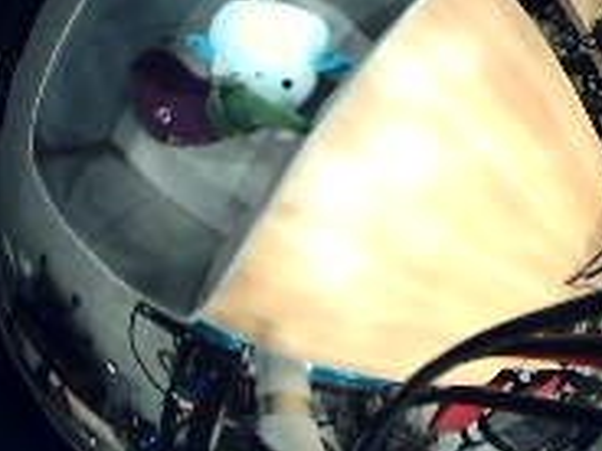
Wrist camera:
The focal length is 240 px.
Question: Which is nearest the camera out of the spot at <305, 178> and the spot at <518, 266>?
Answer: The spot at <305, 178>.

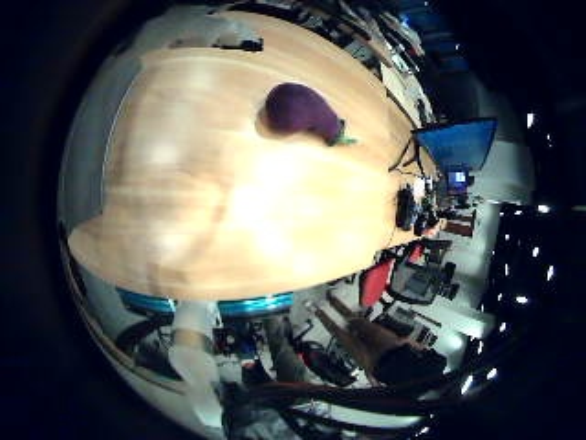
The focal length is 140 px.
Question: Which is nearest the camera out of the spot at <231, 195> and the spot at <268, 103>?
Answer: The spot at <268, 103>.

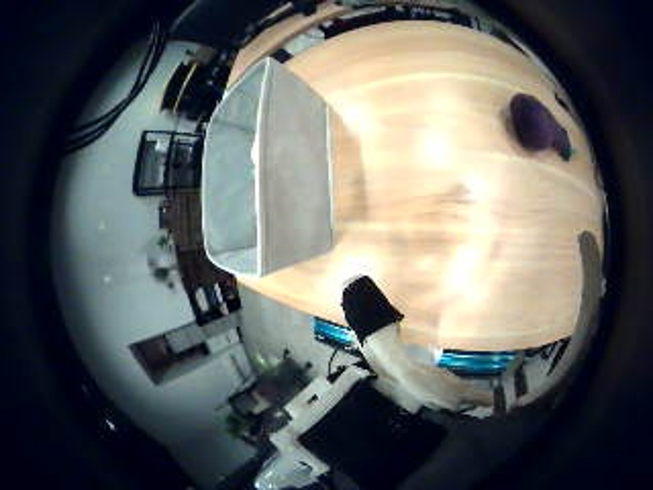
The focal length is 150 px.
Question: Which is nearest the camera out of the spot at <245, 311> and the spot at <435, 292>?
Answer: The spot at <435, 292>.

